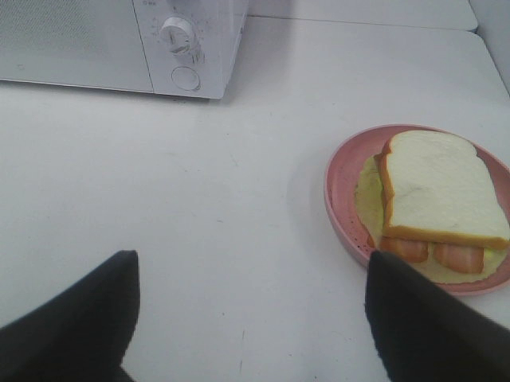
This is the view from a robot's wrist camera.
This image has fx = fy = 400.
Query: Along the approach vector, what's the offset from the TCP to the sandwich at pixel (439, 200)?
Result: 241 mm
Query: Check the distance from my fingertips to the round pink plate at pixel (339, 200).
Result: 318 mm
Query: My fingers vs the sandwich at pixel (439, 200): how far apart, left to right?
Result: 180 mm right
